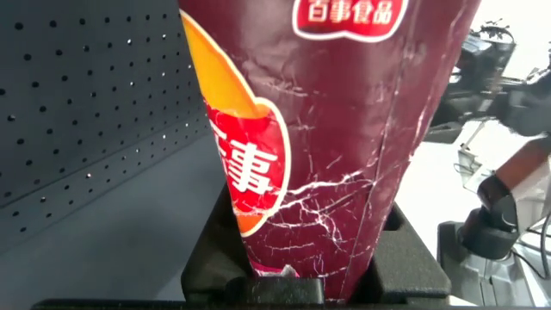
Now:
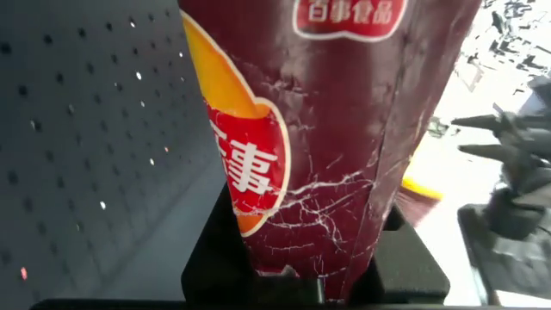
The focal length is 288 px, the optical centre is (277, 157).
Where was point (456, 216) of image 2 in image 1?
[437, 231]
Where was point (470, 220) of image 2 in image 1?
[448, 236]
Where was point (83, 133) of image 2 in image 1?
[114, 68]
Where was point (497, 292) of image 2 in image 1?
[449, 297]
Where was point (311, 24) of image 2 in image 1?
moved
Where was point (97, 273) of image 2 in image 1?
[105, 182]
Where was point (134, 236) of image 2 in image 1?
[139, 167]
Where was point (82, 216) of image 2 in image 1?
[102, 132]
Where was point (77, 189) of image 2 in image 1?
[103, 109]
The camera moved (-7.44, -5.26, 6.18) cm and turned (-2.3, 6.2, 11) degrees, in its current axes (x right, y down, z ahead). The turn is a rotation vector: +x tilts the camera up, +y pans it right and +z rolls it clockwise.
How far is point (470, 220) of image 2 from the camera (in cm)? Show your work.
Match in image 1: (448, 236)
Lens distortion: small
With the camera's turn undone = (448, 236) rotated by (2.3, -6.2, -11) degrees = (417, 191)
Disparity in x = 417 - 470 = -53 px
Pixels from centre = 417 - 277 = 140 px
Depth = (focal length × move right - pixels from centre × move ahead) / disparity = (288 × (-7.44) - 140 × 6.18) / (-53) = (-2142.72 - 865.2) / (-53) = -3007.92 / (-53) = 56.8 cm
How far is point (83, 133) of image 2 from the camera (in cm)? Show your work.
Match in image 1: (114, 68)
Lens distortion: small
With the camera's turn undone = (114, 68) rotated by (2.3, -6.2, -11) degrees = (51, 87)
Disparity in y = 87 - 133 = -46 px
Pixels from centre = 87 - 157 = -70 px
Depth = (focal length × move down - pixels from centre × move ahead) / disparity = (288 × (-5.26) - (-70) × 6.18) / (-46) = (-1514.88 - (-432.6)) / (-46) = -1082.28 / (-46) = 23.5 cm
